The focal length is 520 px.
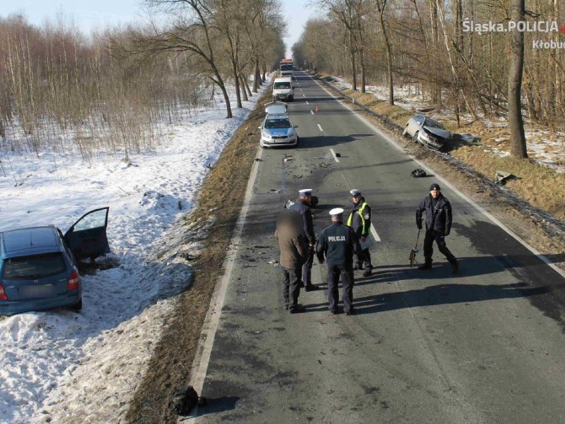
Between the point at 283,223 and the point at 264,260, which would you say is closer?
the point at 283,223

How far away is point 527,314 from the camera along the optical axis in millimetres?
7801

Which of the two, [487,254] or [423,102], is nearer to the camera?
[487,254]

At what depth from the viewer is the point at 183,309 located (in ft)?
28.0

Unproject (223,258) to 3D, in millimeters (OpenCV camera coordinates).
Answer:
(-1207, 954, 10513)

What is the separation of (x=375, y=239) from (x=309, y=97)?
39.6 m

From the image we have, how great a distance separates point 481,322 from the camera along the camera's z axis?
757 cm

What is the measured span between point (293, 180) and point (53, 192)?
7733 millimetres

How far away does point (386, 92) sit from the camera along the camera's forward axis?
5093 centimetres

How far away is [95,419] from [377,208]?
29.7 ft

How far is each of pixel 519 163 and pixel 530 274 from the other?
8.70 meters

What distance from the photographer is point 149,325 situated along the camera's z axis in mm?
8270

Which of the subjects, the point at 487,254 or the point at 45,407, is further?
the point at 487,254

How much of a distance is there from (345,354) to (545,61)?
20576 millimetres

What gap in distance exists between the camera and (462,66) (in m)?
26.0

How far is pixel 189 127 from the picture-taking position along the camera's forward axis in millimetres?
30101

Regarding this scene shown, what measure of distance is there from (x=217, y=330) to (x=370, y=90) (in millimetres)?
49906

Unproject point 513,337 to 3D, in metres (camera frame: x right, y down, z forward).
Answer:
(3.18, 1.72, 7.16)

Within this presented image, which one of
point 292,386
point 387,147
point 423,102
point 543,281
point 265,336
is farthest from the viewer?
point 423,102

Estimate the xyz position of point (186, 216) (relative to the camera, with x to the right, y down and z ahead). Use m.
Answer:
(-2.75, 0.12, 14.64)

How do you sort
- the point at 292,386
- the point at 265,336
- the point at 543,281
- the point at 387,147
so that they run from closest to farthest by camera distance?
the point at 292,386 < the point at 265,336 < the point at 543,281 < the point at 387,147

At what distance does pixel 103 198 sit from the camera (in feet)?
52.1

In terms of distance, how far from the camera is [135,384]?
659 cm
